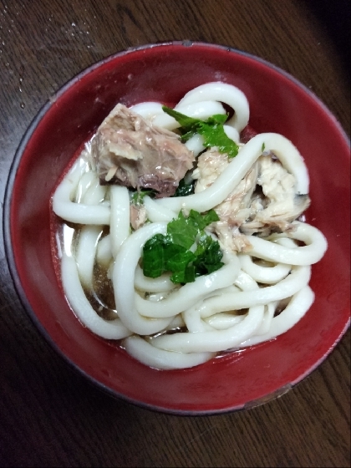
Along the camera's viewing axis, the spot at (x=153, y=260) is 247 millimeters out.
Relative to the camera, the spot at (x=197, y=139) sits at a depth of 268 millimeters.
From the lens, the green garnish near (x=180, y=250) is about 247 millimeters away.
